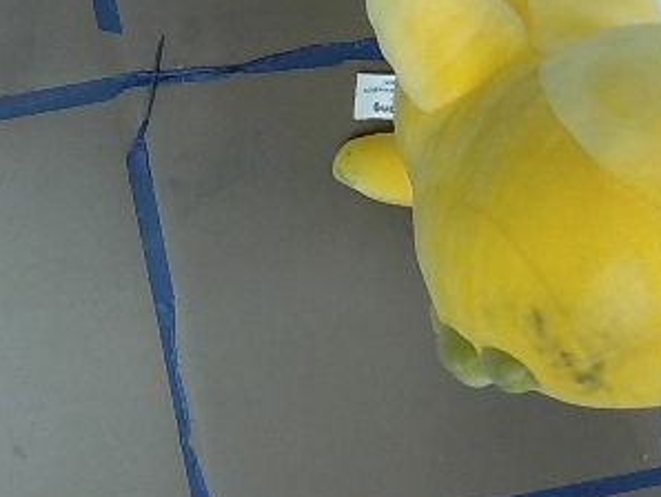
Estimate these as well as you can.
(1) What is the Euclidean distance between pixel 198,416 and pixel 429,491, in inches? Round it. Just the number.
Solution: 5
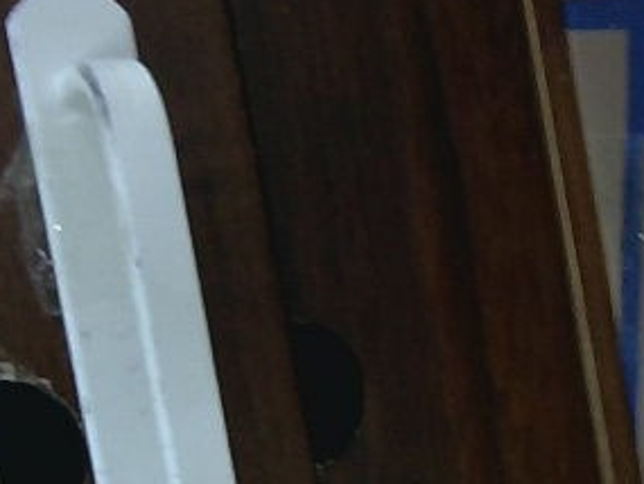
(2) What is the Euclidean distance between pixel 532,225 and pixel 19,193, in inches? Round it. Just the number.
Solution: 6
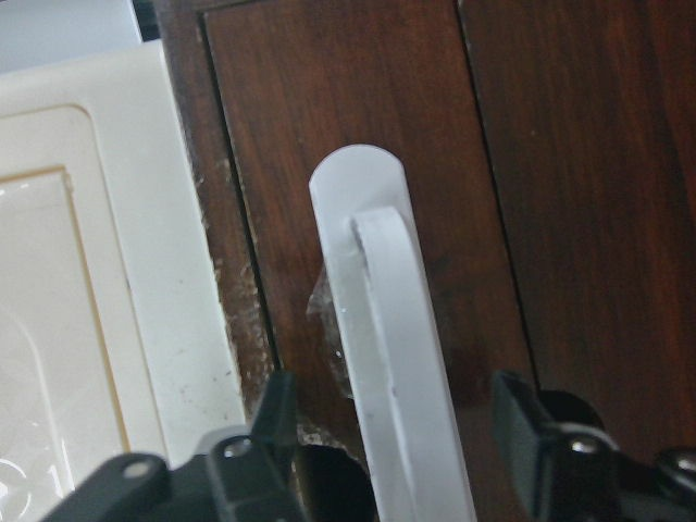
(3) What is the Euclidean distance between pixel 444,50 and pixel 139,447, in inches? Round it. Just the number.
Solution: 6
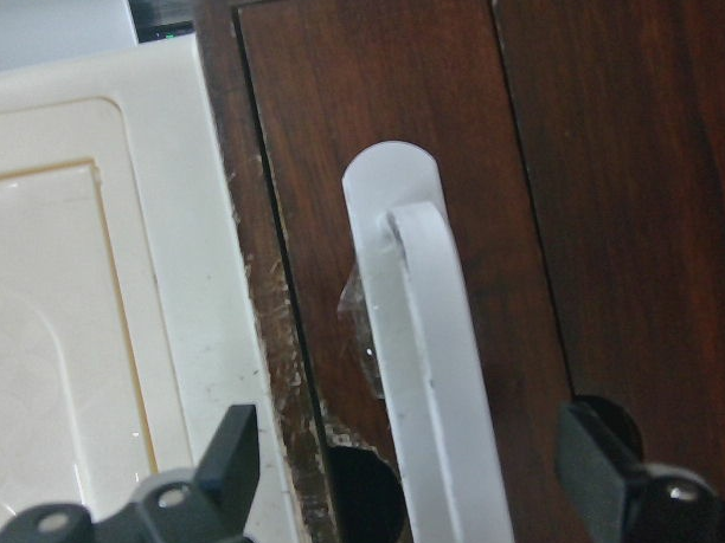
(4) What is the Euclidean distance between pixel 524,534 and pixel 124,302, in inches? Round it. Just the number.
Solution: 6
